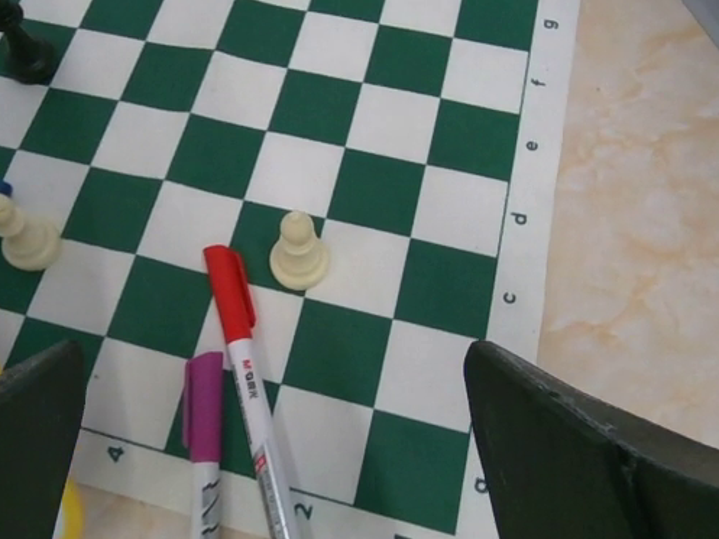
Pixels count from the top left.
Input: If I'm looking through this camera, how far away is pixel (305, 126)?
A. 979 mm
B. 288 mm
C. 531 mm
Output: B
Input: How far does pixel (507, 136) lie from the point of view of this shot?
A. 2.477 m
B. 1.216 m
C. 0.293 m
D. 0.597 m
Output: C
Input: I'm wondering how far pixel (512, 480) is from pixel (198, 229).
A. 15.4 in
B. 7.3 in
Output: B
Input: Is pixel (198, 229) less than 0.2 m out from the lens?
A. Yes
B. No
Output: B
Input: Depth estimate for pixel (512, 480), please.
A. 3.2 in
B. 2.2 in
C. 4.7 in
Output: C
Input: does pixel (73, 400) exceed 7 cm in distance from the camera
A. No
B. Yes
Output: B
